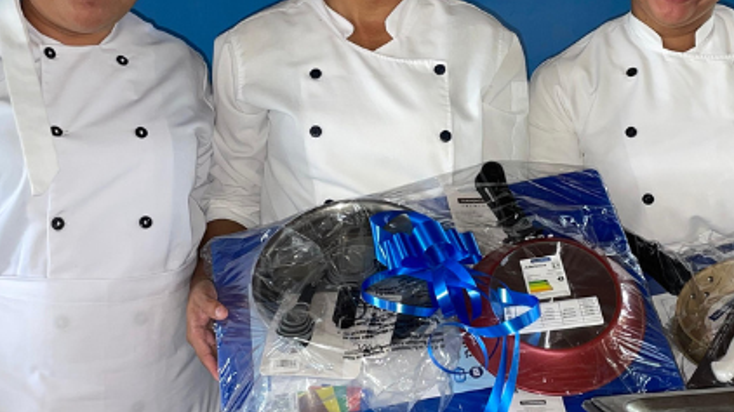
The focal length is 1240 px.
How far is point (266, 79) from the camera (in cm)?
166.3
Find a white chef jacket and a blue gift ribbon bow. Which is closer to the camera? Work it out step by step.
White chef jacket: at (707, 124), depth ≈ 177.0 cm
Blue gift ribbon bow: at (453, 301), depth ≈ 128.9 cm
Comparison: 128.9 < 177.0
Closer: blue gift ribbon bow
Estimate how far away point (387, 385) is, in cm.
126.8
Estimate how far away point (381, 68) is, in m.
1.68
